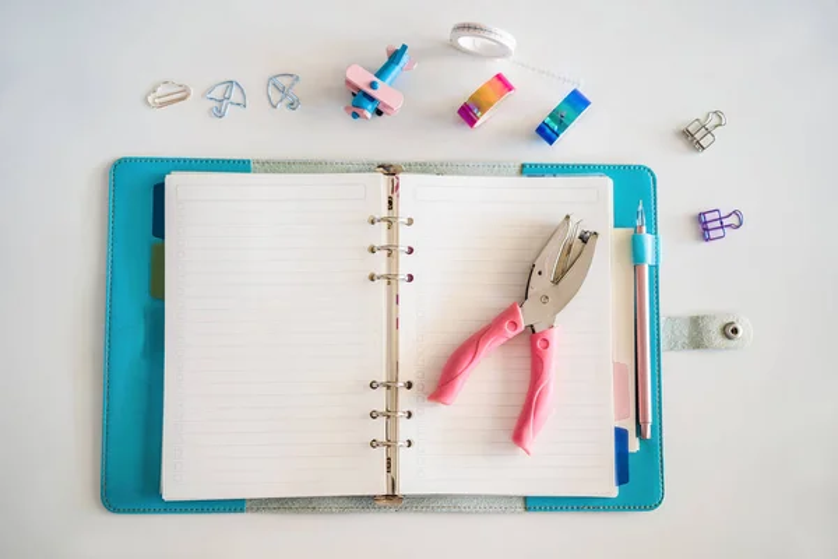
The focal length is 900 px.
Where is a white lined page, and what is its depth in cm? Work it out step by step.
Pixel: (271, 336)
Opposite edges: (268, 495), (274, 176)
Span in the image = √((274 - 268)² + (495 - 176)²) = 319 px
True span ≈ 20.9 cm
Depth = focal length · true span / span in the image = 900 · 20.9 / 319 = 59.0 cm
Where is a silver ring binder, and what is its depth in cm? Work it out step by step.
Pixel: (393, 336)
Opposite edges: (390, 165), (390, 503)
Span in the image = 503 - 165 = 338 px
True span ≈ 22.1 cm
Depth = focal length · true span / span in the image = 900 · 22.1 / 338 = 58.8 cm
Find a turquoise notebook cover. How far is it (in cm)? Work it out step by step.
Pixel: (147, 343)
Opposite edges: (105, 338), (658, 347)
Span in the image = √((658 - 105)² + (347 - 338)²) = 553 px
True span ≈ 36.8 cm
Depth = focal length · true span / span in the image = 900 · 36.8 / 553 = 59.9 cm
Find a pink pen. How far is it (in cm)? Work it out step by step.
Pixel: (643, 337)
Opposite edges: (640, 203), (645, 438)
Span in the image = √((645 - 640)² + (438 - 203)²) = 235 px
True span ≈ 15.7 cm
Depth = focal length · true span / span in the image = 900 · 15.7 / 235 = 60.1 cm
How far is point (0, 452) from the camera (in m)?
0.595
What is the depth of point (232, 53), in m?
0.617
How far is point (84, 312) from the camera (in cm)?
60.4
